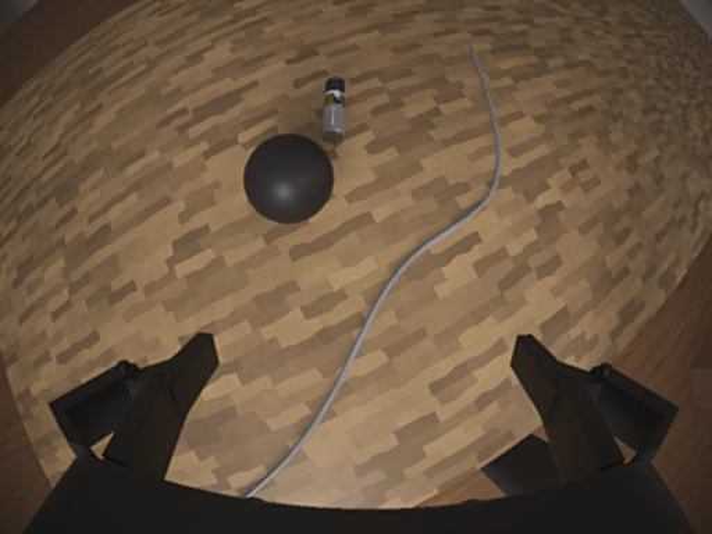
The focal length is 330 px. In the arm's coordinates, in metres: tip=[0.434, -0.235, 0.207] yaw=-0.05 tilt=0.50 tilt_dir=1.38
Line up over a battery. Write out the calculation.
Battery: pixel (334, 110)
Going straight down, the gripper lands at: (351, 337)
Offset right in the picture ≈ -0.017 m
Offset up in the picture ≈ 0.186 m
Picture right, in the arm's axes = (cos(yaw), sin(yaw)) = (cos(-0.05), sin(-0.05)) = (0.999, -0.050)
Picture up, in the arm's axes = (-sin(yaw), cos(yaw)) = (0.050, 0.999)
Move = offset right × picture right + offset up × picture up = -0.017 × (0.999, -0.050) + 0.186 × (0.050, 0.999) = (-0.008, 0.187) m
Goal = tip + move = (0.434, -0.235) + (-0.008, 0.187) = (0.426, -0.048) m
Length of the move = √((-0.008)² + 0.187²) = 0.187 m
Lined up before the move (within 0.02 m)? 0.187 ≥ 0.02, so no
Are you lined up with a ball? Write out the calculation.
Ball: pixel (288, 178)
Going straight down, the gripper lands at: (351, 337)
Offset right in the picture ≈ -0.043 m
Offset up in the picture ≈ 0.100 m
Picture right, in the arm's axes = (cos(yaw), sin(yaw)) = (cos(-0.05), sin(-0.05)) = (0.999, -0.050)
Picture up, in the arm's axes = (-sin(yaw), cos(yaw)) = (0.050, 0.999)
Move = offset right × picture right + offset up × picture up = -0.043 × (0.999, -0.050) + 0.100 × (0.050, 0.999) = (-0.038, 0.102) m
Goal = tip + move = (0.434, -0.235) + (-0.038, 0.102) = (0.396, -0.133) m
Length of the move = √((-0.038)² + 0.102²) = 0.109 m
Lined up (within 0.02 m)? 0.109 ≥ 0.02, so no
